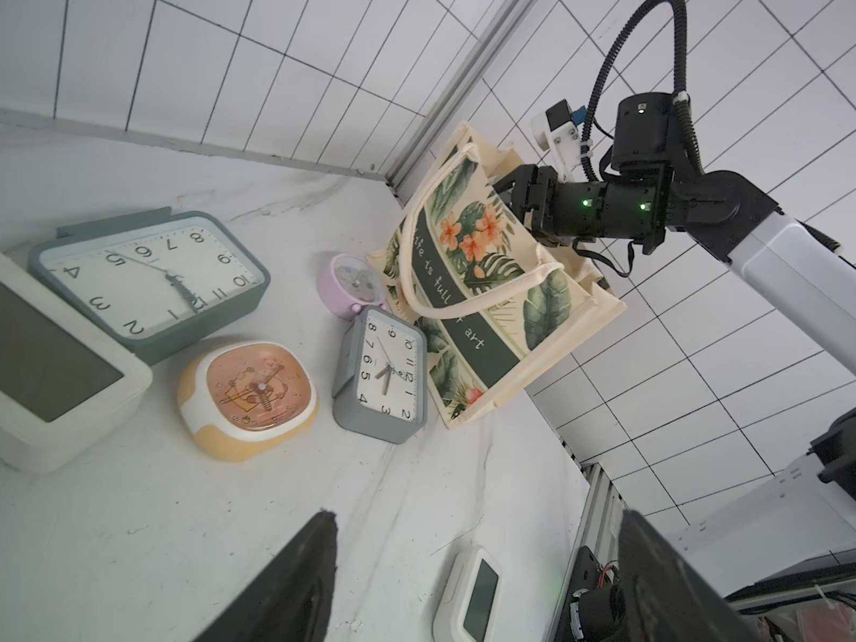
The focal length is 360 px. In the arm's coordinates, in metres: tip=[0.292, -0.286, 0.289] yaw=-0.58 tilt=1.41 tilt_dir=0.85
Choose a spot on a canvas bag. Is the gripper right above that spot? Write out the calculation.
Canvas bag: at (502, 299)
Going straight down, the gripper lands: below the picture
Gap right in the picture ≈ 0.112 m
Gap up in the picture ≈ 0.273 m
Picture right, in the arm's axes = (cos(yaw), sin(yaw)) = (cos(-0.58), sin(-0.58)) = (0.836, -0.548)
Picture up, in the arm's axes = (-sin(yaw), cos(yaw)) = (0.548, 0.836)
Move = gap right × picture right + gap up × picture up = 0.112 × (0.836, -0.548) + 0.273 × (0.548, 0.836) = (0.243, 0.167) m
Target = tip + move = (0.292, -0.286) + (0.243, 0.167) = (0.535, -0.119) m
Distance to move = √(0.243² + 0.167²) = 0.295 m
Lined up (within 0.02 m)? 0.295 ≥ 0.02, so no
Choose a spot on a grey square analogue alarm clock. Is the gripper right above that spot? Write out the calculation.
Grey square analogue alarm clock: at (381, 366)
Going straight down, the gripper lands: below the picture
Gap right in the picture ≈ 0.061 m
Gap up in the picture ≈ 0.257 m
Picture right, in the arm's axes = (cos(yaw), sin(yaw)) = (cos(-0.58), sin(-0.58)) = (0.836, -0.548)
Picture up, in the arm's axes = (-sin(yaw), cos(yaw)) = (0.548, 0.836)
Move = gap right × picture right + gap up × picture up = 0.061 × (0.836, -0.548) + 0.257 × (0.548, 0.836) = (0.192, 0.181) m
Target = tip + move = (0.292, -0.286) + (0.192, 0.181) = (0.484, -0.105) m
Distance to move = √(0.192² + 0.181²) = 0.264 m
Lined up (within 0.02 m)? 0.264 ≥ 0.02, so no
